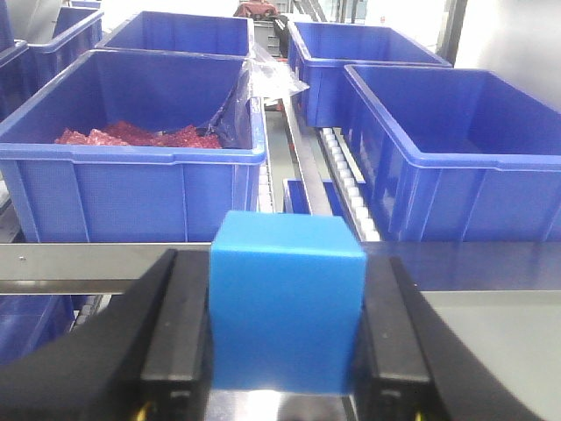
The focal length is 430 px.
- Work out how far the bright blue block is from the camera's viewpoint. A rough figure will do. Answer in a sentence.
- The camera is 0.09 m from the bright blue block.
- Find the true width of the bright blue block. A rough figure will do. Tell me briefly.
- Maybe 0.03 m.
